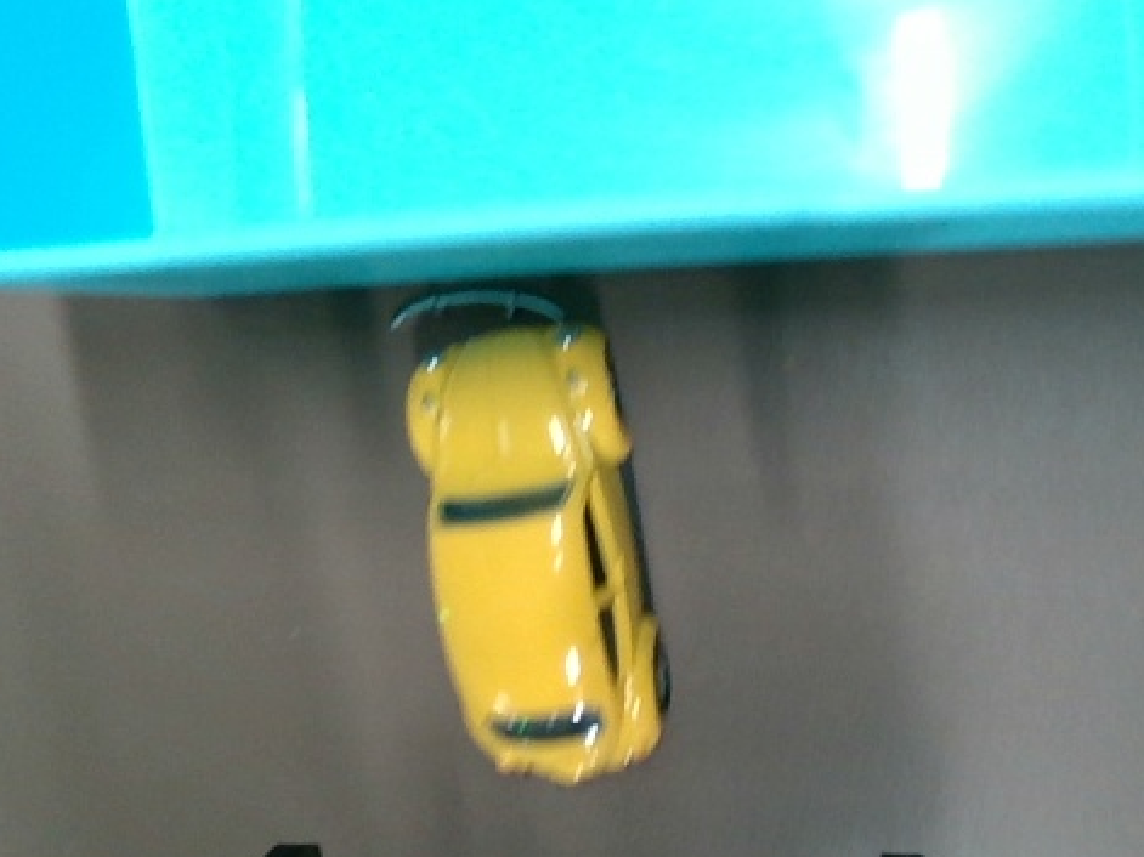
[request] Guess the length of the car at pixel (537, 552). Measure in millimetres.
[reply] 118mm
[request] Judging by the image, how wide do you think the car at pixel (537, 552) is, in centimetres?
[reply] 5.1cm
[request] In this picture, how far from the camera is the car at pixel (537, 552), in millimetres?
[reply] 203mm
